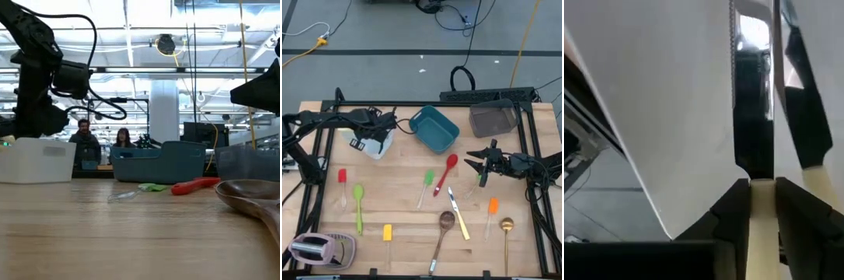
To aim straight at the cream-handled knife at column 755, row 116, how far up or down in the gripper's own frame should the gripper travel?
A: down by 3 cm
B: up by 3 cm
B: up by 3 cm
